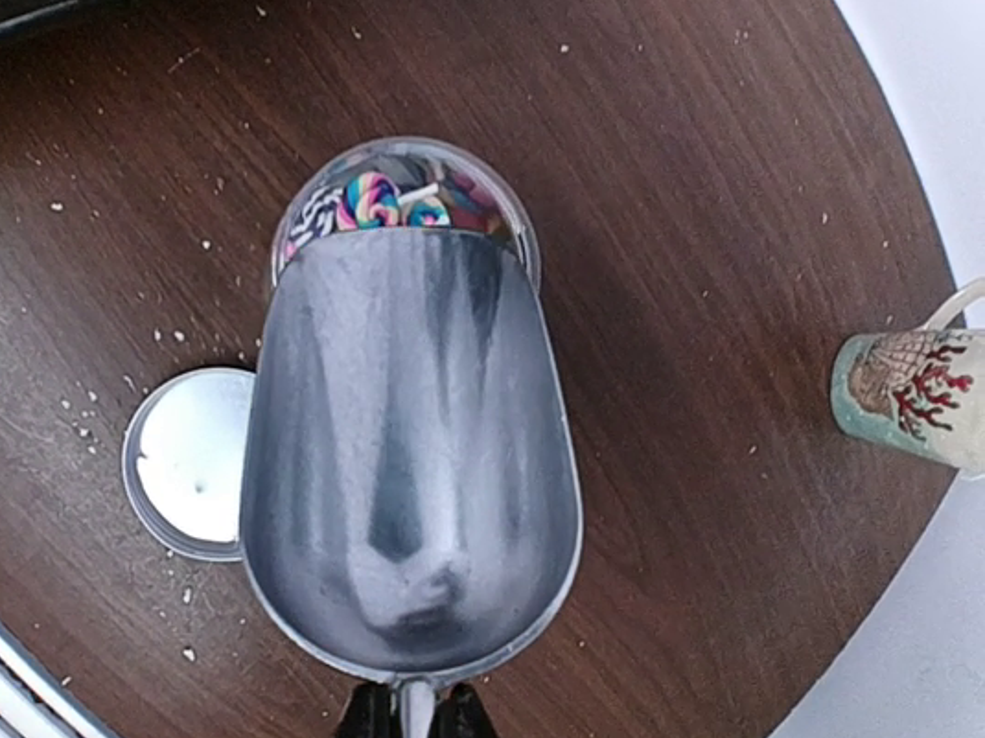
Q: If the aim is to nudge the mug at [912, 398] so it ends up nearer the metal scoop at [405, 472], should the gripper contact the mug at [912, 398] on its left or right side from the camera's perspective?
A: Right.
Q: Someone ordered these by distance from the lens, farthest first: the metal scoop at [405, 472], then the mug at [912, 398]. Is that wrong or correct?
A: Wrong.
Q: Wiping the photo from its right edge toward its left edge, which gets reached sooner, the mug at [912, 398] or the metal scoop at [405, 472]?
A: The mug.
Q: To touch the metal scoop at [405, 472], would the camera have to travel farther than the mug at [912, 398] is from it?
A: No.
